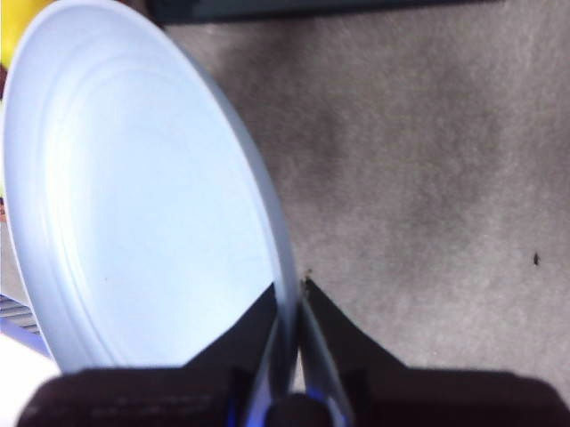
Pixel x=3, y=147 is 119 millimeters above the floor.
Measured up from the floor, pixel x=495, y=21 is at 0 millimeters.
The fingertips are 117 millimeters off the floor.
